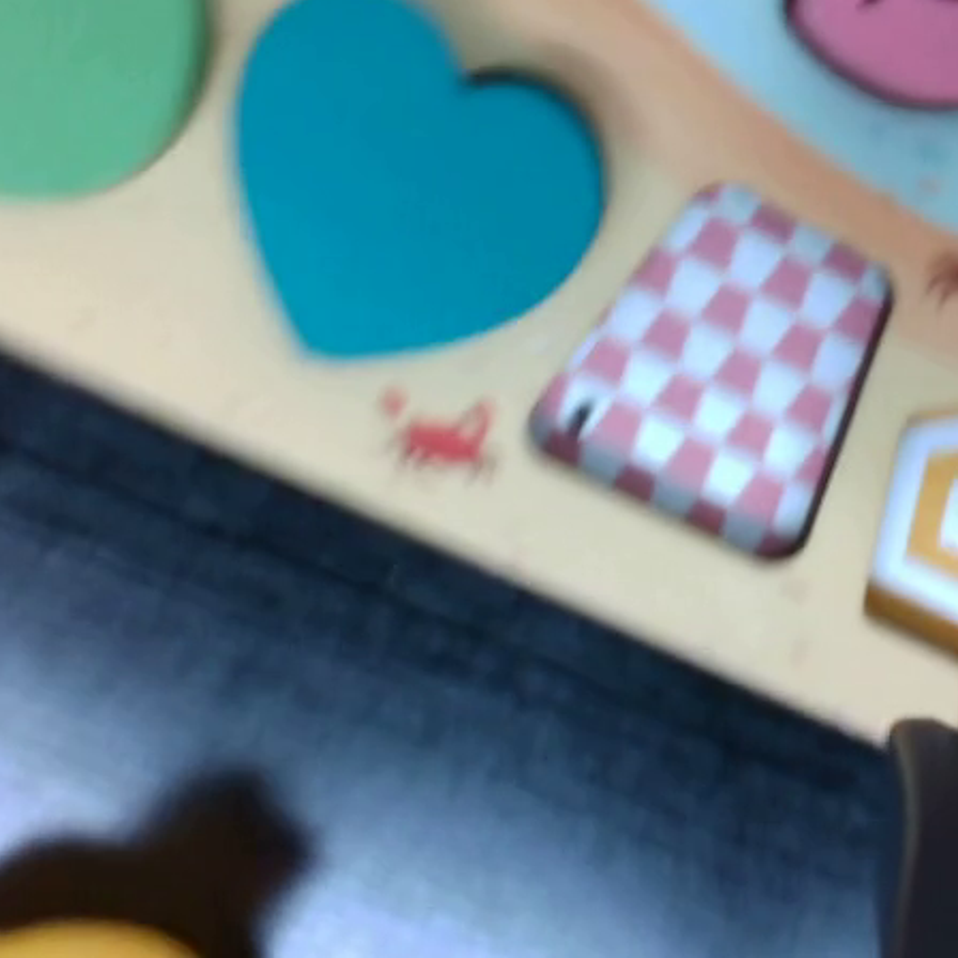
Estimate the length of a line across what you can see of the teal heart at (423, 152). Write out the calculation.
Physical size ≈ 3.0 cm
Opposite edges: (247, 209), (573, 105)
Apparent size = √((573 − 247)² + (209 − 105)²) = 342 px
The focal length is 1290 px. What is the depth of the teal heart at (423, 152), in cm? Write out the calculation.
Distance = focal length × physical size / apparent size = 1290 × 3.0 / 342 = 11.3 cm
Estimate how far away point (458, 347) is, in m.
0.125
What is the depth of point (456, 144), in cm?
11.5
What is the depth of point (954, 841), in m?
0.089
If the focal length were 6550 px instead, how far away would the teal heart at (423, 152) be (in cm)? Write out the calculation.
Distance = focal length × physical size / apparent size = 6550 × 3.0 / 342 = 57.5 cm
